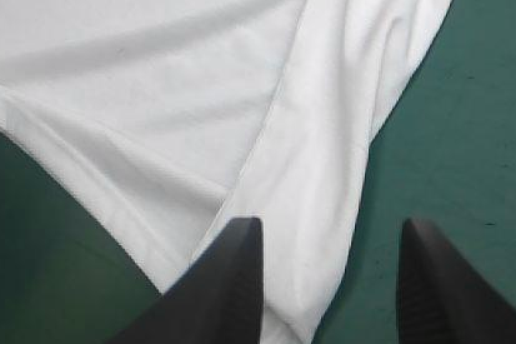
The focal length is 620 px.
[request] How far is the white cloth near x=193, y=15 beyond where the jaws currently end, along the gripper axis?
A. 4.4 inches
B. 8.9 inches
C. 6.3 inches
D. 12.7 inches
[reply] D
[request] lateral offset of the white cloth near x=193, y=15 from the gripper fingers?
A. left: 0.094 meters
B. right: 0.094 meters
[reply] A
